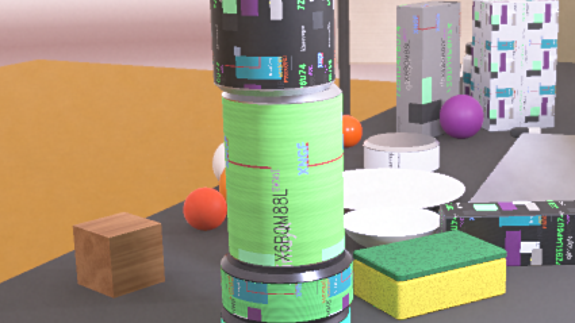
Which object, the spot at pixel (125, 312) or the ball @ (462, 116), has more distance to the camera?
My answer is the ball @ (462, 116).
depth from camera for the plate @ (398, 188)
Close to 106.5 cm.
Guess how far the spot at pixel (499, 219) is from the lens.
It's about 82.7 cm away.
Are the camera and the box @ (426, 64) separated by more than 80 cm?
Yes.
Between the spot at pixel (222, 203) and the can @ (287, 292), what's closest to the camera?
The can @ (287, 292) is the nearer one.
